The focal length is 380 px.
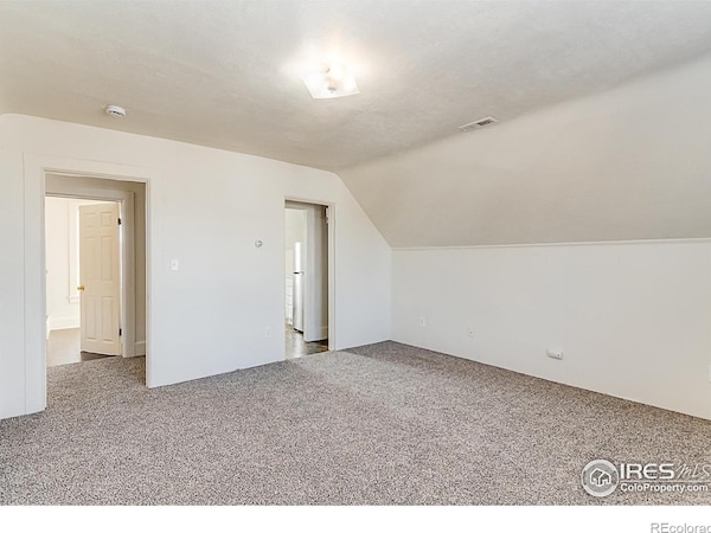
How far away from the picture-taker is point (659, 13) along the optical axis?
1669 mm

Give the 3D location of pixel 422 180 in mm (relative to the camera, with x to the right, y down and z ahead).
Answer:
(700, -902, 3978)

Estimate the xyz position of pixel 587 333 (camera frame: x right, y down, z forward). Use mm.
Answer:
(2056, 596, 3399)

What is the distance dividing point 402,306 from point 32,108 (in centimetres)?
424

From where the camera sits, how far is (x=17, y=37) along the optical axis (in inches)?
71.1

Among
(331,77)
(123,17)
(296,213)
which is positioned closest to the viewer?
(123,17)

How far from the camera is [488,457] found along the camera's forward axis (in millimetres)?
2225

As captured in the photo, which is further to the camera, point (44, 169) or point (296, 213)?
point (296, 213)

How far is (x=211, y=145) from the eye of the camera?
3.58 metres

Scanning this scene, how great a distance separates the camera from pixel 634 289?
10.2ft

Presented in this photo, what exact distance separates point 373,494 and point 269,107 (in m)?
2.49

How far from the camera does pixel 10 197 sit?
273 centimetres

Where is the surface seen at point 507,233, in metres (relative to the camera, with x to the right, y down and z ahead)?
(1.56, -0.33, 3.91)

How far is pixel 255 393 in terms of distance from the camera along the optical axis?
10.6ft

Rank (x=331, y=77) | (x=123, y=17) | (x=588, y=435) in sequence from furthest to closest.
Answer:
(x=588, y=435) > (x=331, y=77) > (x=123, y=17)

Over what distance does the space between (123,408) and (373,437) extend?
1987 millimetres

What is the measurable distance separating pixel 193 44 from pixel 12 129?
6.36ft

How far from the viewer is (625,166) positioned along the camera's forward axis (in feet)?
8.81

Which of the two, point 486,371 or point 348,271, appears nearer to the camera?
point 486,371

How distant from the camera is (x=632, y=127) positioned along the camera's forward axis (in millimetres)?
2455

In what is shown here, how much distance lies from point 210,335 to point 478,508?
9.40 ft

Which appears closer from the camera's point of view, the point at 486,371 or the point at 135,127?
the point at 135,127

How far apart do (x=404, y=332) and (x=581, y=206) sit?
2710 millimetres
